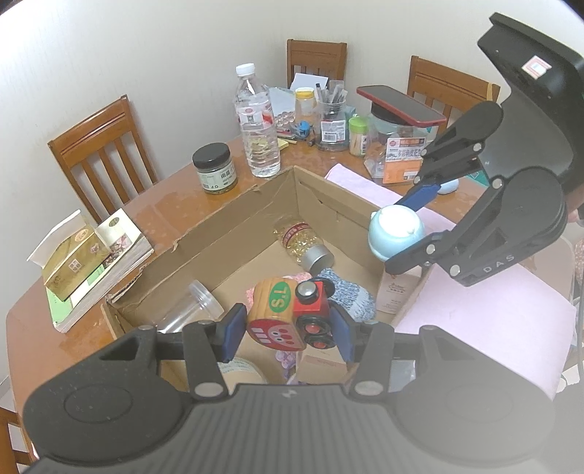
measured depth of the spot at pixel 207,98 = 1141 mm
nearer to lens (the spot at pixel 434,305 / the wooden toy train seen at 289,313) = The wooden toy train seen at 289,313
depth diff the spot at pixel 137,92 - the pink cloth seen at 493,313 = 599 mm
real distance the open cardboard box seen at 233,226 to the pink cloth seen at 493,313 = 370 mm
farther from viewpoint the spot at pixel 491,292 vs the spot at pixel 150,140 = The spot at pixel 150,140
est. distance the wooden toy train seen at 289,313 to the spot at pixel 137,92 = 1201 mm
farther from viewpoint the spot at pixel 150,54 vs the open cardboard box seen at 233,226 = The spot at pixel 150,54
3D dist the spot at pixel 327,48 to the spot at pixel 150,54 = 801 mm
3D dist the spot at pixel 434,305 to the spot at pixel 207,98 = 1284 mm
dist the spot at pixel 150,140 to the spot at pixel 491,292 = 1308 mm
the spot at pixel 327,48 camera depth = 1032 mm
